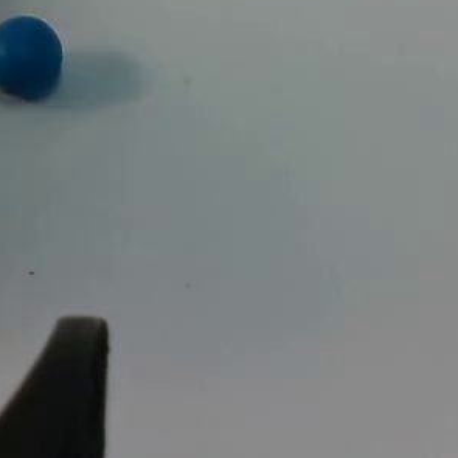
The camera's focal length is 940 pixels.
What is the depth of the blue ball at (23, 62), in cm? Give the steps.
Actual size ≈ 4.3 cm
Opposite edges: (23, 16), (23, 98)
Size in the image = 98 - 16 = 82 px
Depth = focal length × actual size / size in the image = 940 × 4.3 / 82 = 49.3 cm
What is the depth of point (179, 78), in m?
0.508
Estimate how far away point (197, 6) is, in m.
0.544
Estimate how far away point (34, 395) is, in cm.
9.4
